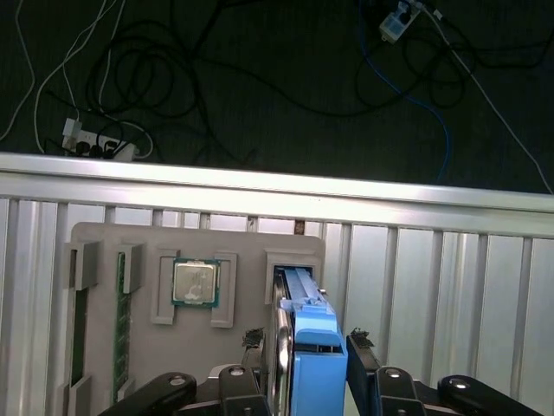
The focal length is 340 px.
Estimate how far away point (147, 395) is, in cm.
9.4
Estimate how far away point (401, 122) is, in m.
1.119
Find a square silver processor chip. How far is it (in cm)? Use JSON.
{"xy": [195, 276], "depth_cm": 26.7}
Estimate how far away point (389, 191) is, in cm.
29.0
